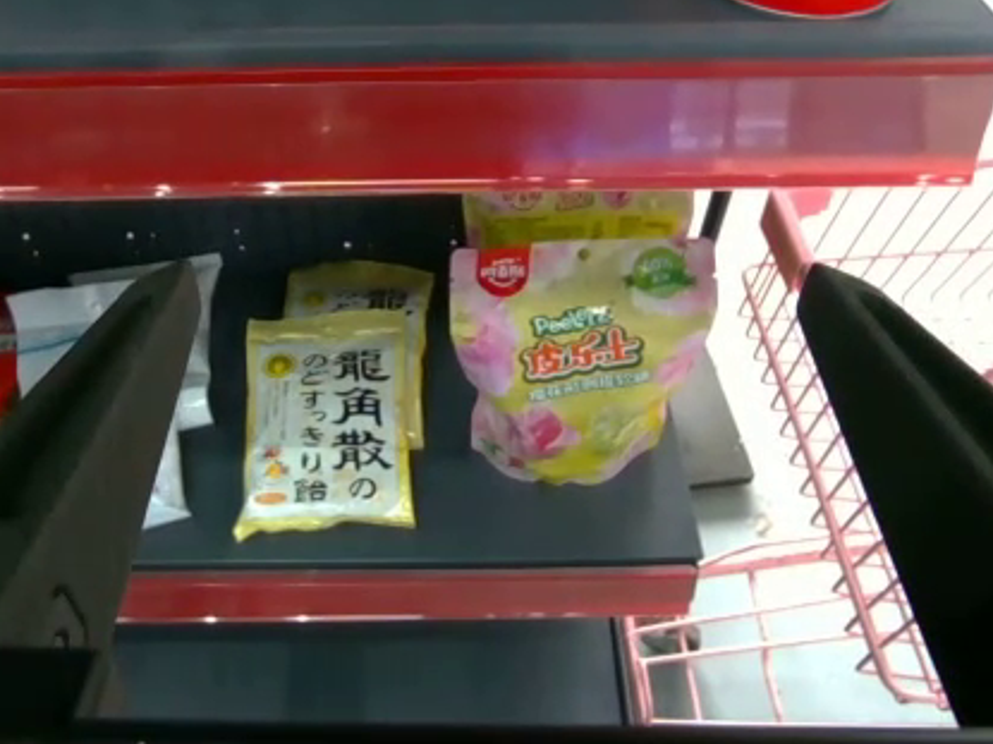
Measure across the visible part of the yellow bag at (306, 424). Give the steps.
True span: about 12.4 cm
Endpoints: (247, 428), (400, 420)
Apparent span = sqrt((400 - 247)^2 + (428 - 420)^2) = 153 px
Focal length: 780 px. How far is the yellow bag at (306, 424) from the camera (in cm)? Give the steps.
Depth = focal length * true span / apparent span = 780 * 12.4 / 153 = 63.2 cm
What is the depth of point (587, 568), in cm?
60.7
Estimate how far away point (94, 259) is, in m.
0.746
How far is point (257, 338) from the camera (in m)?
0.679
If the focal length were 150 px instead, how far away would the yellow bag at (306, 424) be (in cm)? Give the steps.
Depth = focal length * true span / apparent span = 150 * 12.4 / 153 = 12.2 cm
